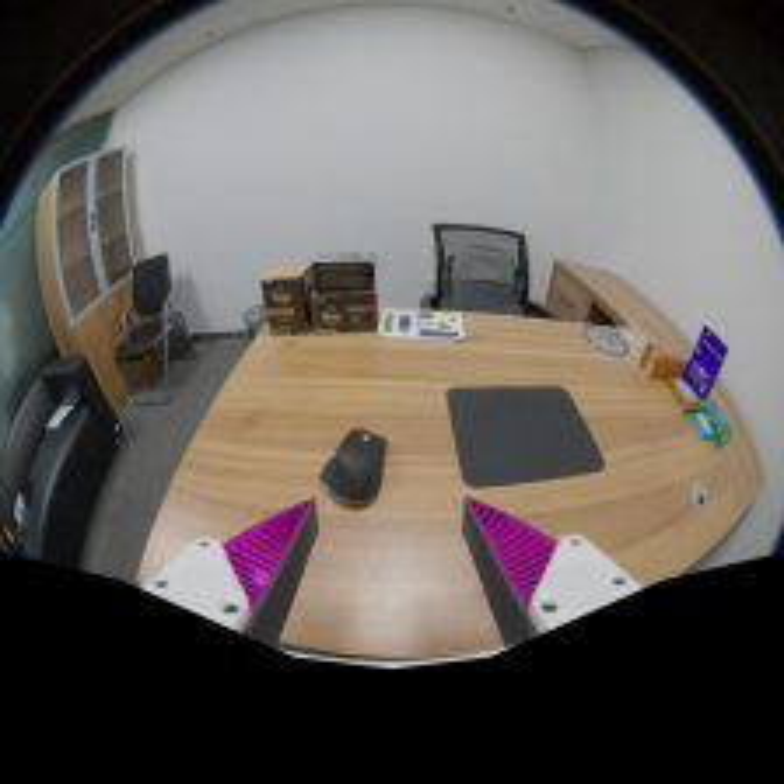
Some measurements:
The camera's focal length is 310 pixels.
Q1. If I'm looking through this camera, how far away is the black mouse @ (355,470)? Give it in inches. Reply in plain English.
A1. Looking through the camera, the black mouse @ (355,470) is about 14.3 inches away.

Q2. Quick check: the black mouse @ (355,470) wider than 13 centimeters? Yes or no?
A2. no

